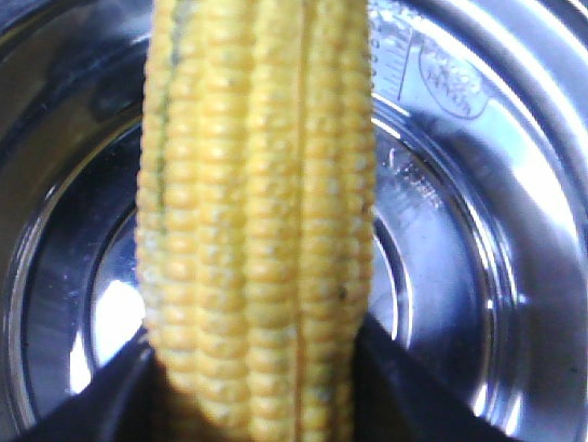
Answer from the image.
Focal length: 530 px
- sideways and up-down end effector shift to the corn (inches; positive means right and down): [0.0, -1.7]
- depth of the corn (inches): 3.4
